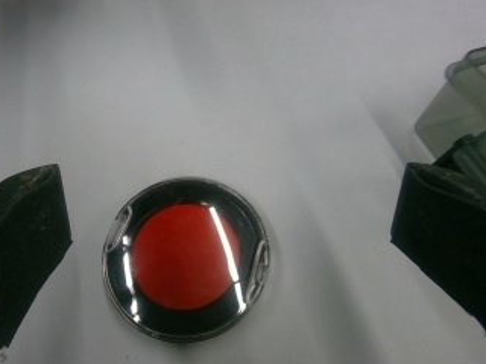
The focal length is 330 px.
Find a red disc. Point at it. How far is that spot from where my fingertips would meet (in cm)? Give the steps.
Where the fingertips would meet: at (232, 201), depth ≈ 11.2 cm
Red disc: at (186, 244), depth ≈ 12.2 cm
Ahead = object depth - fingertip depth = 12.2 - 11.2 = 1.0 cm
Right of the fingertips ≈ -1.6 cm
Down from the fingertips ≈ 1.7 cm
Total distance = sqrt(ahead^2 + right^2 + down^2) = sqrt(1.0^2 + (-1.6)^2 + 1.7^2) = 2.5 cm
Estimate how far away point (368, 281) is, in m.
0.120
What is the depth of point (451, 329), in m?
0.111
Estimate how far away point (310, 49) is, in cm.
18.3
